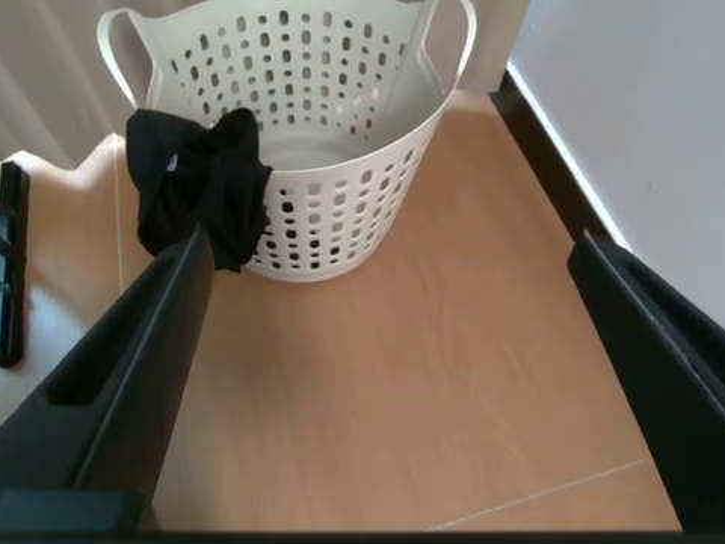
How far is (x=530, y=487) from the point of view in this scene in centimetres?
72.1

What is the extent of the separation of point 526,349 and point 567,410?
0.112 m

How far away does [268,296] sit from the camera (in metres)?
0.843

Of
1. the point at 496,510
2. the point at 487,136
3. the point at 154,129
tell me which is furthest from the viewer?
the point at 487,136

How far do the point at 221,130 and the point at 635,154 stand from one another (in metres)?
0.622

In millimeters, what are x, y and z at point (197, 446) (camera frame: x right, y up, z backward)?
(-242, -255, -715)

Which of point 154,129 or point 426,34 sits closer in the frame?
point 154,129

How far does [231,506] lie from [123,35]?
63.9 centimetres

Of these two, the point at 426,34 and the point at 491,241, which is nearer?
the point at 426,34

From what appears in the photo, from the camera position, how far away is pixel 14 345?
29.58 inches

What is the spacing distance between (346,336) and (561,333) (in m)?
0.369

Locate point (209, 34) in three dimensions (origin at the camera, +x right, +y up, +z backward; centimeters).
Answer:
(-23.2, 36.0, -73.7)

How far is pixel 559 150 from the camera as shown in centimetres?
92.7

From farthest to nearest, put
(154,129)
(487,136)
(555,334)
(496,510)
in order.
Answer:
1. (487,136)
2. (555,334)
3. (496,510)
4. (154,129)

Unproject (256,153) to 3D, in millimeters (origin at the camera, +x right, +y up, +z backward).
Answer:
(-125, 139, -574)

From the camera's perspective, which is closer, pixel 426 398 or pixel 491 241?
pixel 426 398

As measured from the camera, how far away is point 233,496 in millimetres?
685

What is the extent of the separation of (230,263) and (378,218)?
0.763 ft

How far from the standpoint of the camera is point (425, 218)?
0.947 m

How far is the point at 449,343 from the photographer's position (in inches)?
32.48

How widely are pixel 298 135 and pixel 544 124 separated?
0.478 metres

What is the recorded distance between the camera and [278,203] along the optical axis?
2.064 ft

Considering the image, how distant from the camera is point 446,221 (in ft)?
3.113
